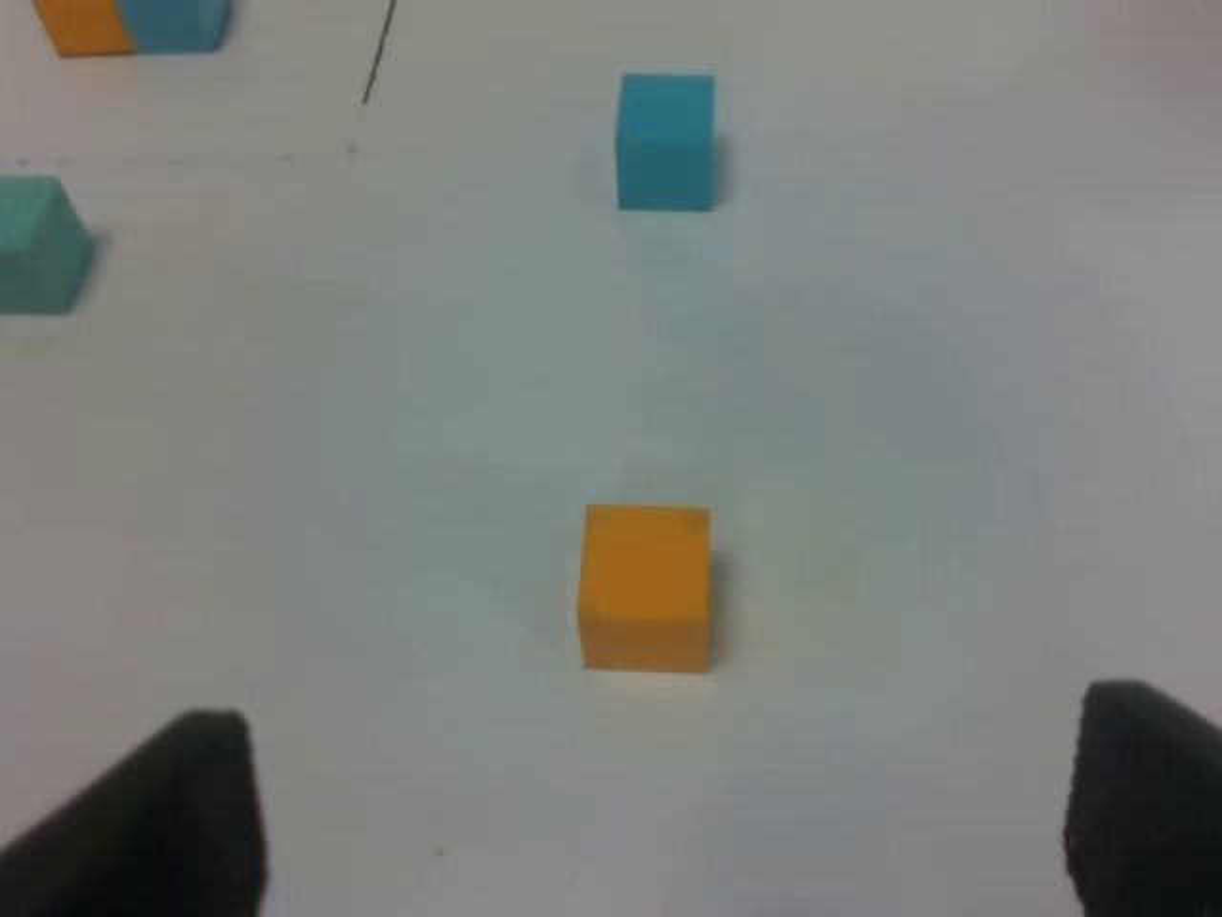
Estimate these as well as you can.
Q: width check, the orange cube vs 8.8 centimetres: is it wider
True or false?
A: false
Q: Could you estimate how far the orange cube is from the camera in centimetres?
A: 35.7
